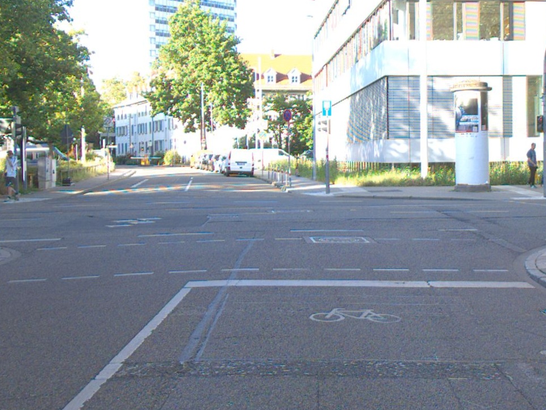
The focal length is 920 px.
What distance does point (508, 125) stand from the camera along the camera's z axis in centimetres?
4679

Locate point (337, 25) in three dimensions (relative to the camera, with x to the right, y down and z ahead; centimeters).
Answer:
(503, -1336, 7109)

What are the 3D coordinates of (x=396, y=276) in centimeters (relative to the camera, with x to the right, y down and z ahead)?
(161, 88, 1185)

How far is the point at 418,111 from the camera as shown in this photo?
1835 inches

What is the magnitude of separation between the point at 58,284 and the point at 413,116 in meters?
36.2

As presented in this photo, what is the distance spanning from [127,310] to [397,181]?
32.1m

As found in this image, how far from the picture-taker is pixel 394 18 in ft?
167

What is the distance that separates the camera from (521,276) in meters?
12.0

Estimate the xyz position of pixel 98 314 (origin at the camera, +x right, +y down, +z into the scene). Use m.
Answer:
(-1.76, 1.05, 9.58)

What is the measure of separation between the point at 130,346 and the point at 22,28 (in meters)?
39.4

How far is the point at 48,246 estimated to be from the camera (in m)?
17.4

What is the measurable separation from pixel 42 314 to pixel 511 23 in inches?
1617

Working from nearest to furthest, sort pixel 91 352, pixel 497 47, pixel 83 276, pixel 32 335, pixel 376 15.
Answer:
pixel 91 352, pixel 32 335, pixel 83 276, pixel 497 47, pixel 376 15

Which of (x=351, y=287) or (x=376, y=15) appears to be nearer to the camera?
(x=351, y=287)

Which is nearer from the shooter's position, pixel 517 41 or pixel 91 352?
pixel 91 352

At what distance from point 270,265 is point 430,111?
115 feet

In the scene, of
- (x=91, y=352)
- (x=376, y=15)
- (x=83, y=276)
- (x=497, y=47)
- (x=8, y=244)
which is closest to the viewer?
(x=91, y=352)

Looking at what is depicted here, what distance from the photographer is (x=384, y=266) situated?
1287 centimetres

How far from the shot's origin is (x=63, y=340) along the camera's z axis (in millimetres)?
8226

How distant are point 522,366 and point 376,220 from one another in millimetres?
14189

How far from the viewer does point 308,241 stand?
52.9 feet

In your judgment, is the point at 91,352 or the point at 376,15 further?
the point at 376,15

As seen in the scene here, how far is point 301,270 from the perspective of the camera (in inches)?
491
